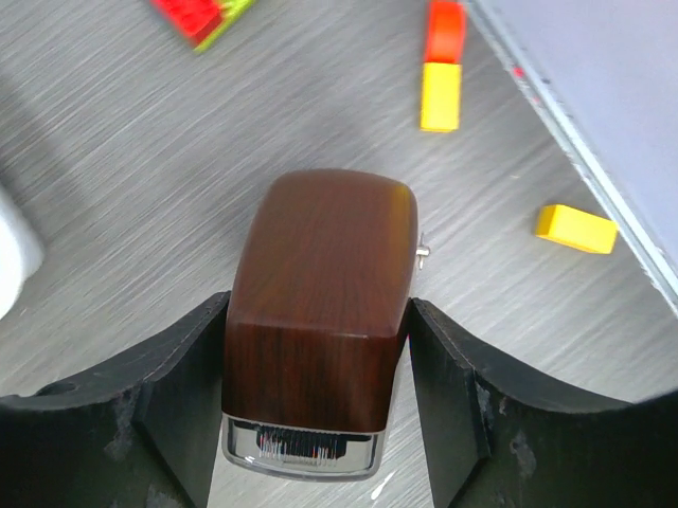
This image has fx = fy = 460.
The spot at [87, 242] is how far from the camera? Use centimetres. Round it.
Roughly 35 centimetres.
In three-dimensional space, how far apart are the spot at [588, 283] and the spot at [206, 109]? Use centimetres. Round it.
Roughly 34 centimetres in a straight line.
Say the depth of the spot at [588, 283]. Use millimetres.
About 385 millimetres.
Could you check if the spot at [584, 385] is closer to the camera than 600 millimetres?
yes
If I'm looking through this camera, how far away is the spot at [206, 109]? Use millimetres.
Somewhere near 356 millimetres.
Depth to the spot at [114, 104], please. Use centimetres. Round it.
Maybe 35 centimetres.
